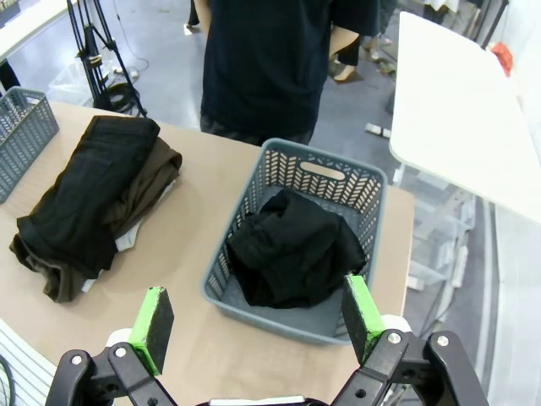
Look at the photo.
The spot at (347, 86) vs the spot at (110, 237), which is nearer the lens?
Answer: the spot at (110, 237)
How far is it from the spot at (33, 101) over to the plain black garment at pixel (90, 190)?
Answer: roughly 0.489m
What depth does the camera see the plain black garment at pixel (90, 190) at?
Answer: roughly 0.477m
what depth is the spot at (189, 35) at
Answer: roughly 2.608m
From the camera's point of view, which is nearer: the spot at (185, 235) or the spot at (33, 101)?
Answer: the spot at (185, 235)
